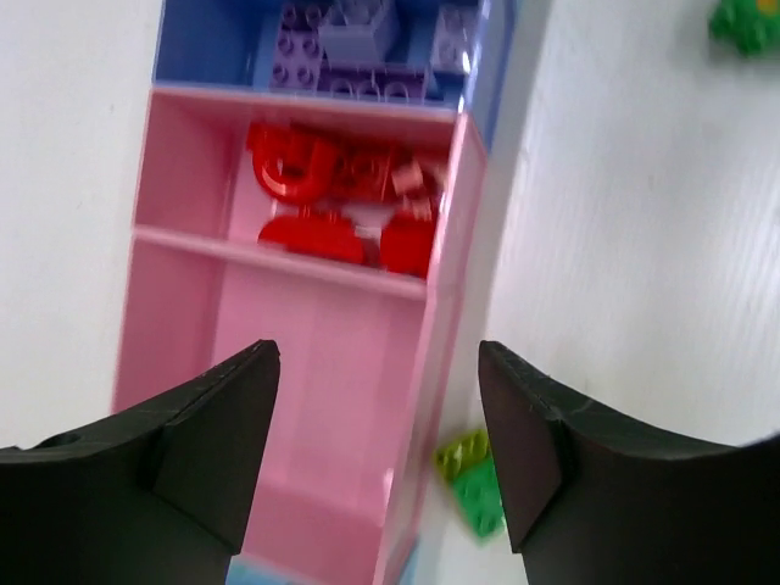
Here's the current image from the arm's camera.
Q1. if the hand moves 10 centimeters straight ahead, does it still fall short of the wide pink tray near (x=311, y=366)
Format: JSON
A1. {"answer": false}

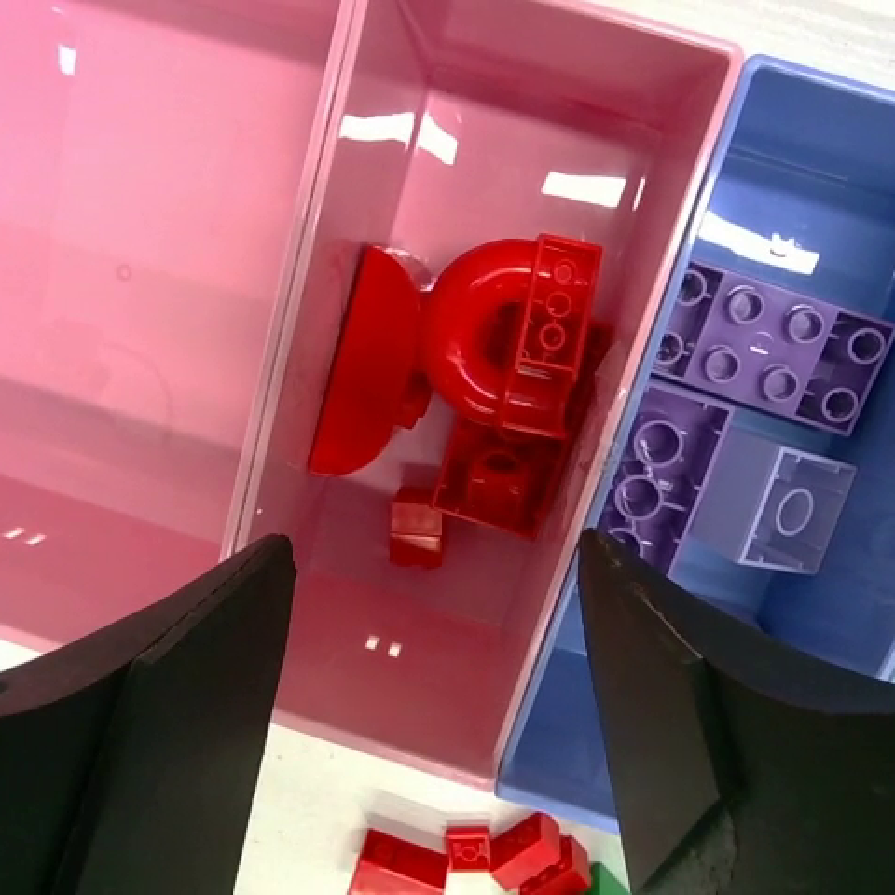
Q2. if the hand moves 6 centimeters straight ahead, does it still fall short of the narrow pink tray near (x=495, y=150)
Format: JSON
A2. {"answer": true}

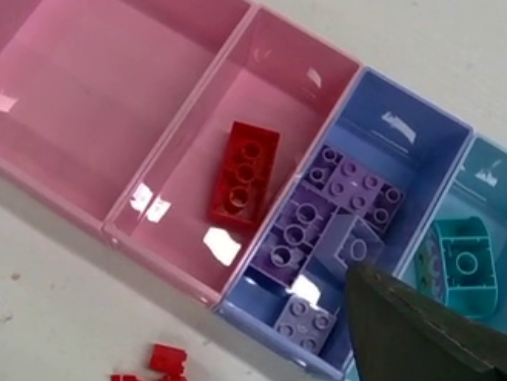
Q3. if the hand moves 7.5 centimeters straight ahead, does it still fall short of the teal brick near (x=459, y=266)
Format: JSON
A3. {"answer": true}

